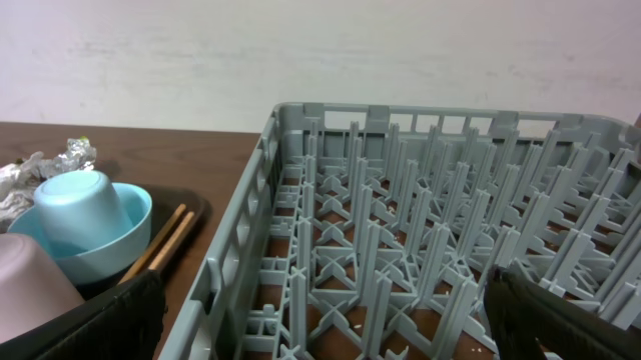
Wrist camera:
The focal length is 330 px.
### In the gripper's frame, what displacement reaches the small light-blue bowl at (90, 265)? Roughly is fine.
Move 20 centimetres to the left, 11 centimetres down and 15 centimetres forward.

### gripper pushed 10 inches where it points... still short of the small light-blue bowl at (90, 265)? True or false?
False.

